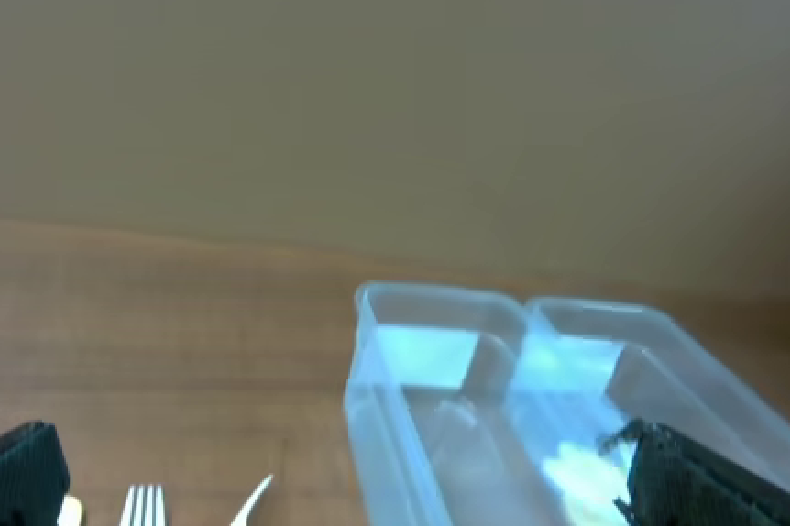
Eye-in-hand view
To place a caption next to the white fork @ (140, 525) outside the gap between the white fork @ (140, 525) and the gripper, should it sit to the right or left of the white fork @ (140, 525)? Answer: left
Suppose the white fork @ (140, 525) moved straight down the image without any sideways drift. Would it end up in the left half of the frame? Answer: yes
